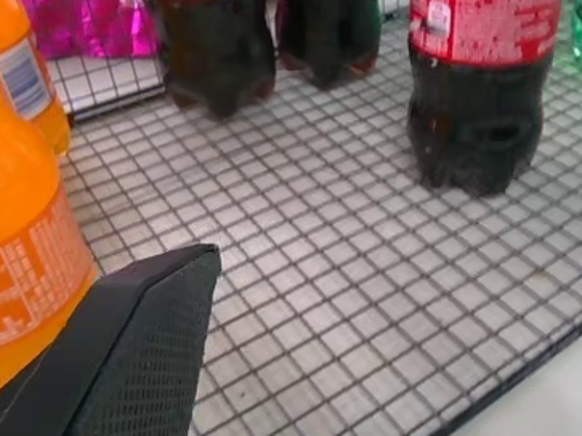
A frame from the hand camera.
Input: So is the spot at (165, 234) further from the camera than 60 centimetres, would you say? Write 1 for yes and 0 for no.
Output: 0
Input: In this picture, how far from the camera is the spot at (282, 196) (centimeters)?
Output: Seen from the camera, the spot at (282, 196) lies at a depth of 29.8 centimetres.
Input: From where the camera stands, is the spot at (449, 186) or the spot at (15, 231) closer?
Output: Comparing the spot at (449, 186) with the spot at (15, 231), the nearer to the camera is the spot at (15, 231).
